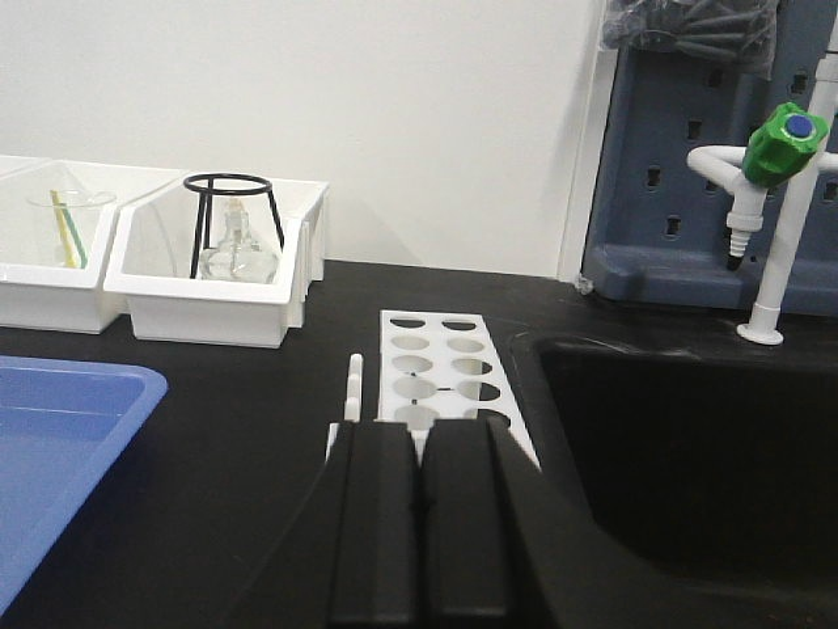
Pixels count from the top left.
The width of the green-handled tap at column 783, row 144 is four centimetres.
